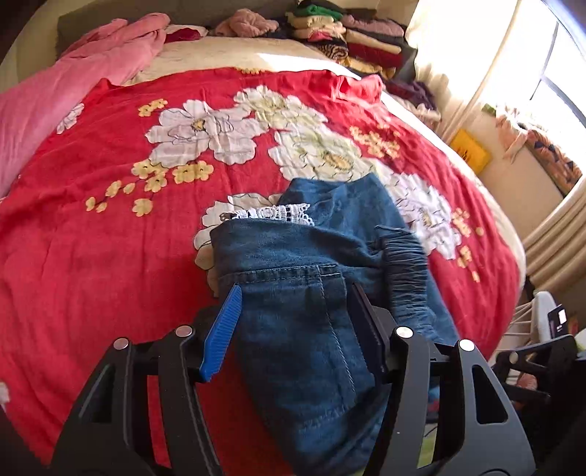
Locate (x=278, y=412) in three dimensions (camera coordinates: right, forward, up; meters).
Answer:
(-0.008, 0.095, -0.098)

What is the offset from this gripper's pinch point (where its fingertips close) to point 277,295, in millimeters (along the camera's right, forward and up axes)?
(-8, -8, 1)

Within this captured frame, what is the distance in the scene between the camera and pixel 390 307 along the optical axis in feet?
0.416

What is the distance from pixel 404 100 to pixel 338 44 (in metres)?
0.625

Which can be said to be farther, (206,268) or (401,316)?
(206,268)

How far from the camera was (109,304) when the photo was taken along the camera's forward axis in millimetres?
127

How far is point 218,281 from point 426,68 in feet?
6.899

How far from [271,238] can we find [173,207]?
111mm

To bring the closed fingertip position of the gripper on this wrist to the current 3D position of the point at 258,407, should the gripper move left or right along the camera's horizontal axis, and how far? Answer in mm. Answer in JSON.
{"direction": "left", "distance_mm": 19}

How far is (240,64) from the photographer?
570 millimetres

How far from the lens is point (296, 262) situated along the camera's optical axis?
13.3cm

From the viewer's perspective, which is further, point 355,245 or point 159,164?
point 159,164

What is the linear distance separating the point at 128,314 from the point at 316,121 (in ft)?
1.189

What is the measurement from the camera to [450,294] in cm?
19.6

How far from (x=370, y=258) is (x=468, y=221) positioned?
0.904 ft

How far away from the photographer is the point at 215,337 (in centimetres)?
7.3

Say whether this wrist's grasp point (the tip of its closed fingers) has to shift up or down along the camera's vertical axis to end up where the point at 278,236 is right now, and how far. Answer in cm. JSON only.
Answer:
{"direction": "up", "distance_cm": 3.3}

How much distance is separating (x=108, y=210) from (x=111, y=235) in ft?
0.113

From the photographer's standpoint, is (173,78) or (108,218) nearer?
(108,218)

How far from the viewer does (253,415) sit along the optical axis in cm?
11.4

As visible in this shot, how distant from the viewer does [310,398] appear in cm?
9.8

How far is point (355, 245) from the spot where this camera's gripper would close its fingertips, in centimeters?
5.3

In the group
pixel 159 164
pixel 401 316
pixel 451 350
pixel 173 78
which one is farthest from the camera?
pixel 173 78

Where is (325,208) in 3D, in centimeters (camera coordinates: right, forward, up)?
(2.7, 18.6, 2.1)

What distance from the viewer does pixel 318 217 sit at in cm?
17.5

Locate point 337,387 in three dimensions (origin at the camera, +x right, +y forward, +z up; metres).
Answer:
(0.025, 0.102, -0.085)

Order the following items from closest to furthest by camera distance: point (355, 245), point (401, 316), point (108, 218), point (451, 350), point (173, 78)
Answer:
point (451, 350), point (401, 316), point (355, 245), point (108, 218), point (173, 78)
